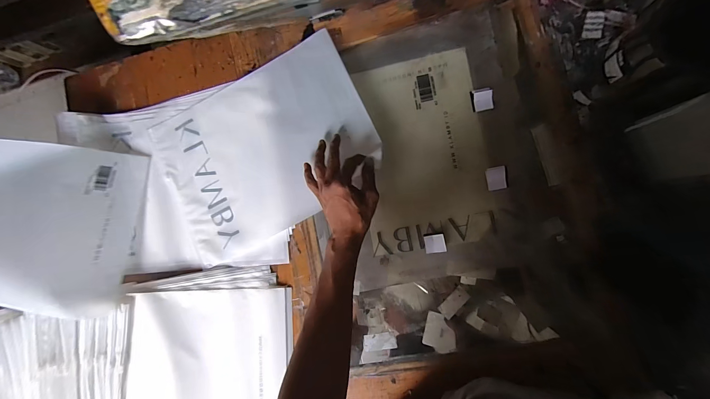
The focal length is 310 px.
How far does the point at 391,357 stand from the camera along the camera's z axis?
53.8cm

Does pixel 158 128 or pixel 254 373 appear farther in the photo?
pixel 158 128

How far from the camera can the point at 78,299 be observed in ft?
1.856

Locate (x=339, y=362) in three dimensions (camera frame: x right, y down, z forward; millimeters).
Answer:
(-20, 212, 410)

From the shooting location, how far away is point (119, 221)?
58.8 centimetres

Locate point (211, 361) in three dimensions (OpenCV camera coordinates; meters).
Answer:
(-0.256, 0.289, 0.561)

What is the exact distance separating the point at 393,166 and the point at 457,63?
21.0 centimetres

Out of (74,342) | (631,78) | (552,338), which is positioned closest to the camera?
(631,78)

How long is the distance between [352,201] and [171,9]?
313 mm

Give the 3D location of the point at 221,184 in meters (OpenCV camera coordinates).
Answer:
(-0.254, -0.029, 0.597)

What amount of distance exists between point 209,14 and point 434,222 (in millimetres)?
442

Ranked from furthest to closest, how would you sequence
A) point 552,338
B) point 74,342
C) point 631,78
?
point 74,342 → point 552,338 → point 631,78

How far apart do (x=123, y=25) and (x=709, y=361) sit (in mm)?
774

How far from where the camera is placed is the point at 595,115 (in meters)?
0.494

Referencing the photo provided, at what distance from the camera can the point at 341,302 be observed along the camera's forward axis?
1.413 ft

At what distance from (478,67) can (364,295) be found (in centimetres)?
43.6

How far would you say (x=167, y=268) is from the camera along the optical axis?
601mm

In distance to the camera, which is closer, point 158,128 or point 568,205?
point 568,205

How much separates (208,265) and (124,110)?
0.368m

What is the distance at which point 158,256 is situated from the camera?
0.603 m

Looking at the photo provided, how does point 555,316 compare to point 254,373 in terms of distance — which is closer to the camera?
point 555,316

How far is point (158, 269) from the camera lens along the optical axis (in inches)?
23.64

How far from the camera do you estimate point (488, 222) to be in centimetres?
51.9
